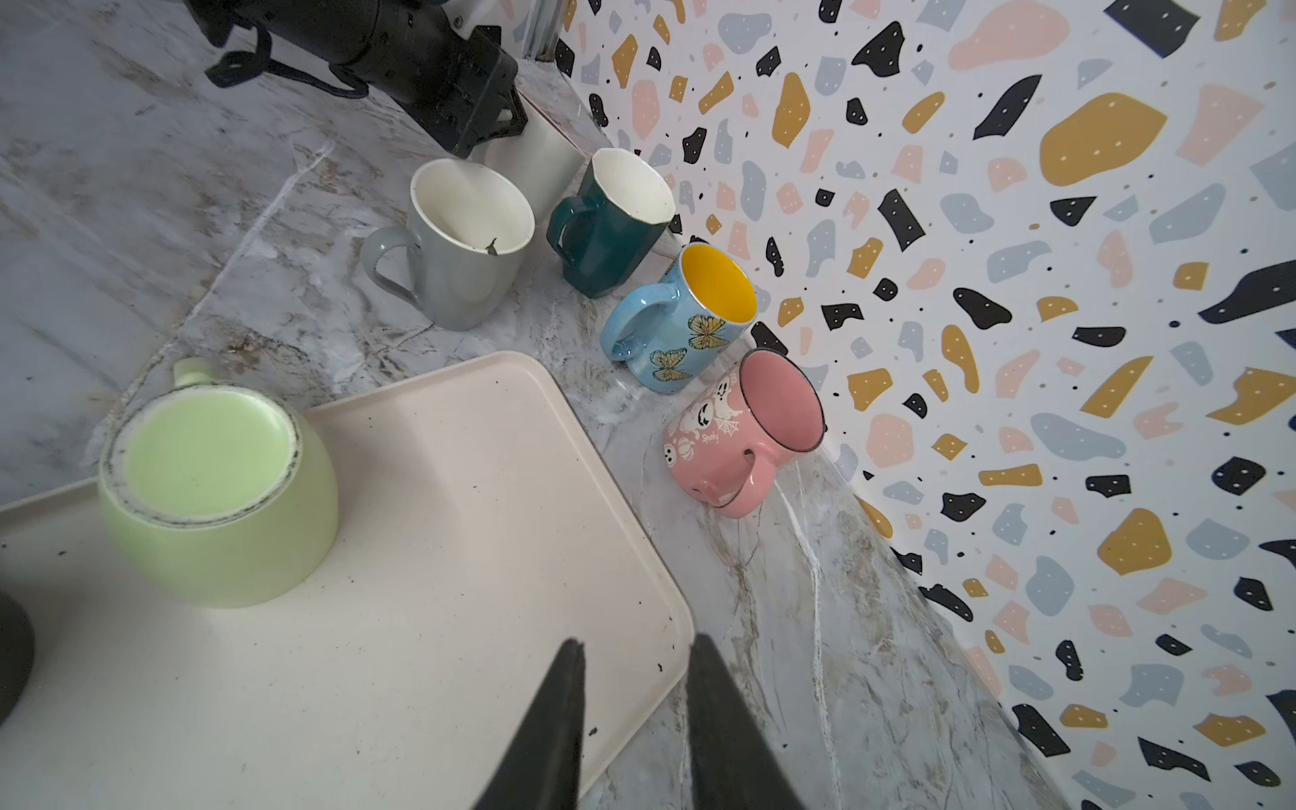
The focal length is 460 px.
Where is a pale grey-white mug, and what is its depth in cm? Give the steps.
Pixel: (452, 260)
Edges: (410, 302), (499, 174)
Size in pixels = sqrt((499 - 410)^2 + (302 - 174)^2) = 156 px
Actual size: about 11.1 cm
Distance from the camera = focal length * actual size / size in pixels = 460 * 11.1 / 156 = 32.7 cm
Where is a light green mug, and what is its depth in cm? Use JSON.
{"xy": [218, 482], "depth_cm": 17.4}
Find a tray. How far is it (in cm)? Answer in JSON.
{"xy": [353, 693], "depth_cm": 24.2}
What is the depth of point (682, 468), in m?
0.397
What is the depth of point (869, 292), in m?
0.490
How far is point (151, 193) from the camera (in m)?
0.309
